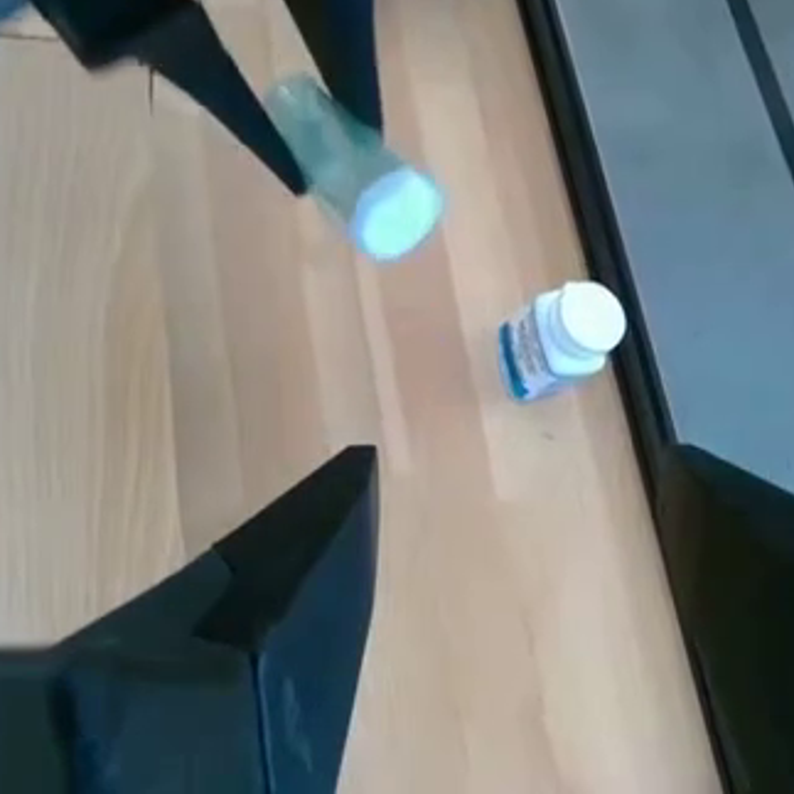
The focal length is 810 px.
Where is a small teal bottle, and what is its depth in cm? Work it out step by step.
Pixel: (382, 200)
Edge pixels: (316, 196), (377, 135)
Apparent size = sqrt((377 - 316)^2 + (196 - 135)^2) = 86 px
True size ≈ 2.5 cm
Distance = focal length * true size / apparent size = 810 * 2.5 / 86 = 23.5 cm
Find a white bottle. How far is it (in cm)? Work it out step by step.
Pixel: (564, 335)
Edge pixels: (542, 297), (578, 380)
Apparent size = sqrt((578 - 542)^2 + (380 - 297)^2) = 90 px
True size ≈ 5.0 cm
Distance = focal length * true size / apparent size = 810 * 5.0 / 90 = 45.0 cm
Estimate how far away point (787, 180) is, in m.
1.899
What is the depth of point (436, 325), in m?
0.488
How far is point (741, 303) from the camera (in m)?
1.727
